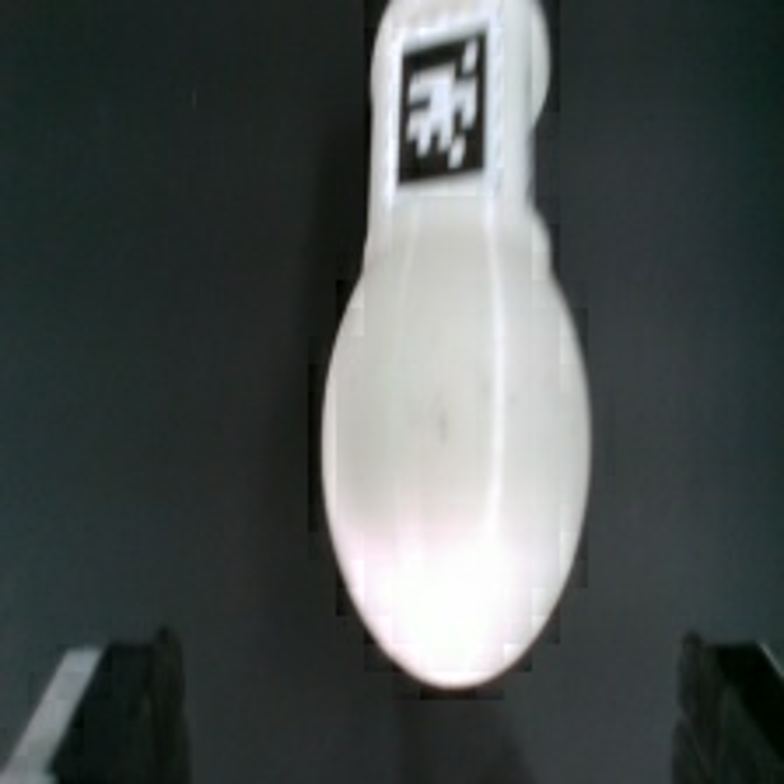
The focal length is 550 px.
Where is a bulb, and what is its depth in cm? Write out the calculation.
Pixel: (456, 435)
Edge pixels: (337, 344), (575, 344)
Span in pixels = 575 - 337 = 238 px
Physical span ~ 4.7 cm
Distance = focal length * physical span / span in pixels = 550 * 4.7 / 238 = 10.9 cm
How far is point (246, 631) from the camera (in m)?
0.151
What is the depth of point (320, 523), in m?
0.155
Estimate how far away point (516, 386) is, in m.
0.100
